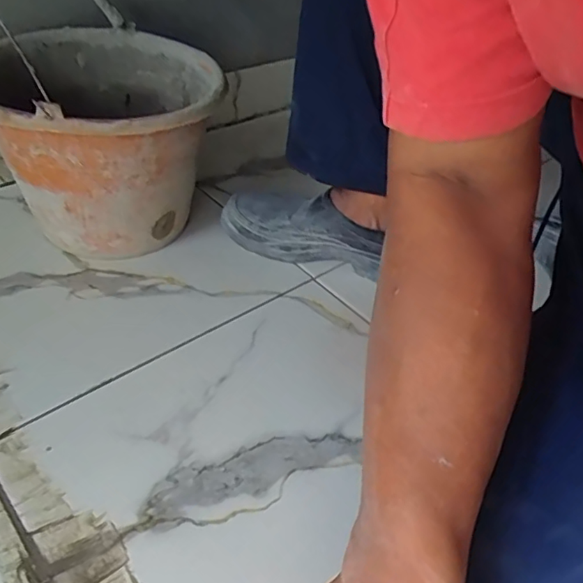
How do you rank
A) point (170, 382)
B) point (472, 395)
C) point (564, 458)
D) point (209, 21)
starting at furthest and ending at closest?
point (209, 21) > point (170, 382) > point (564, 458) > point (472, 395)

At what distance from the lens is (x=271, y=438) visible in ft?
1.635

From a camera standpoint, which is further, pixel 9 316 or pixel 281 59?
pixel 281 59

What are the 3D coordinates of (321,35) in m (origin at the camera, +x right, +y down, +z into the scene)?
(0.030, -0.250, 0.540)

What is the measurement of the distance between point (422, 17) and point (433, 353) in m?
0.160

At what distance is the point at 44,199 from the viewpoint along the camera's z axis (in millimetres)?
606

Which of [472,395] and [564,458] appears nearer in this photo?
[472,395]

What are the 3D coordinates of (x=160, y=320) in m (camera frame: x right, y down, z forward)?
(-0.144, 0.033, 0.595)

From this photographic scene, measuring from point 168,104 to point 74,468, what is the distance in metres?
0.477

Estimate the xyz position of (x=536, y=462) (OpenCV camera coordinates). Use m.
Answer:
(0.146, 0.102, 0.317)

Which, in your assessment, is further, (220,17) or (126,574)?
(220,17)

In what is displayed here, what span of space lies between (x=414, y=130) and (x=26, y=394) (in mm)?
428

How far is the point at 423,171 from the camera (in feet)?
0.967

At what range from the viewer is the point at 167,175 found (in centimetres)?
61.3

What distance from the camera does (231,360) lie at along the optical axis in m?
0.568

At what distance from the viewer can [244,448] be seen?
0.488m

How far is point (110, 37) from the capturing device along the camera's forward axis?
68.9 centimetres

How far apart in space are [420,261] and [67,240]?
496mm

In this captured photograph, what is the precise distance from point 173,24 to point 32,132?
0.349m

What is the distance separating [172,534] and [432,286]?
295mm

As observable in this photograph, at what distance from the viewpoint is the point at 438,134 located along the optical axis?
0.276 metres

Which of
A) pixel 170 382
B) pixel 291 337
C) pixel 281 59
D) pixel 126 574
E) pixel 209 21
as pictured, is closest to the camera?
pixel 126 574

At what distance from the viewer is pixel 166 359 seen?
561 mm
